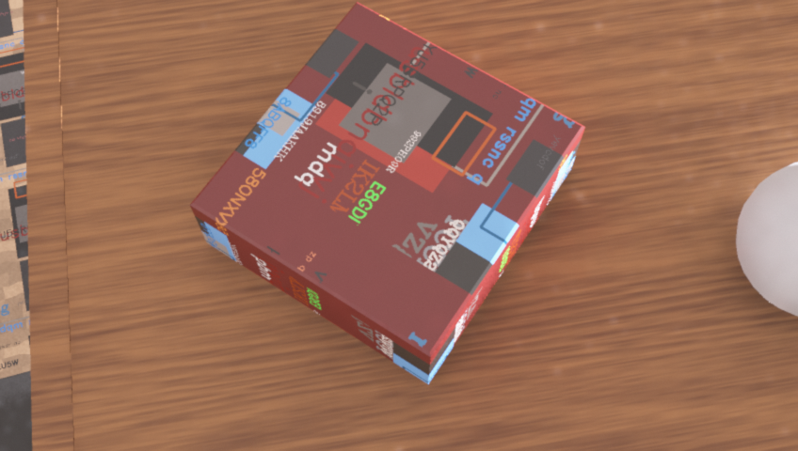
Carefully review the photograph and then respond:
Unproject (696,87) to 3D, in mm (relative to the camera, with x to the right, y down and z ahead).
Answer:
(93, -43, 312)

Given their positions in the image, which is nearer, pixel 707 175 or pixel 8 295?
pixel 707 175

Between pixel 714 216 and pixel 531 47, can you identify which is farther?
pixel 531 47

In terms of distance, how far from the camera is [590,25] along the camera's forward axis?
321 millimetres

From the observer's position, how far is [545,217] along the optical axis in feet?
0.965

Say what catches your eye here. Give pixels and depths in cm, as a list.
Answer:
- box (389,188): 26.7 cm

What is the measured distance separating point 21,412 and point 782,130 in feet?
2.044

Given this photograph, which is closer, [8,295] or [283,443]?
[283,443]

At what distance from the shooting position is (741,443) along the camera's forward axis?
0.267 metres

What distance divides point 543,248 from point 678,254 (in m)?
0.039

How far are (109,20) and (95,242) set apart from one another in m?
0.078

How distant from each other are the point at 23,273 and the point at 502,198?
1633 millimetres

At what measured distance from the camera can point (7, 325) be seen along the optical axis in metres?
1.708

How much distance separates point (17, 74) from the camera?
1.912 meters

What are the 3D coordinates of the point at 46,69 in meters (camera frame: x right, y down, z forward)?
(-0.111, -0.049, 0.315)

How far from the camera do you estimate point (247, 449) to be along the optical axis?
0.267 metres

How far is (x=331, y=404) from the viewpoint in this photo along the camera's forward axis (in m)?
0.272

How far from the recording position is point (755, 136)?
30.5 cm
